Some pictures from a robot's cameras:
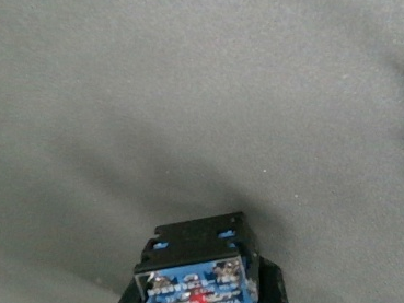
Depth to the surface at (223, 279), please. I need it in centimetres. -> About 12.7 cm.
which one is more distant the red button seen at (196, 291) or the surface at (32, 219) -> The surface at (32, 219).
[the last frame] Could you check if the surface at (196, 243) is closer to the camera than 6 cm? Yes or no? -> No.
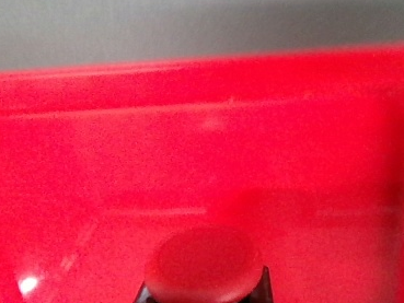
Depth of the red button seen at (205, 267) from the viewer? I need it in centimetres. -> About 13.2 cm.
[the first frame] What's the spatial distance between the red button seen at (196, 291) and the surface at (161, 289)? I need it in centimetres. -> About 1.1 cm.
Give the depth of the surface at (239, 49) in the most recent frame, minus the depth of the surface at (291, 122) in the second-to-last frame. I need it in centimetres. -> 3.6 cm.
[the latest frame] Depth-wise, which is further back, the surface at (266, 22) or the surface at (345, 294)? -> The surface at (345, 294).
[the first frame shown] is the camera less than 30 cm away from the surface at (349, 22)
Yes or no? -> Yes.
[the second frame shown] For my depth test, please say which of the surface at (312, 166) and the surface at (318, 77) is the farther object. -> The surface at (312, 166).
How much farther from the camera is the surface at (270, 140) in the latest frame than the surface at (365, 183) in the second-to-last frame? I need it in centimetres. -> 4.6 cm.
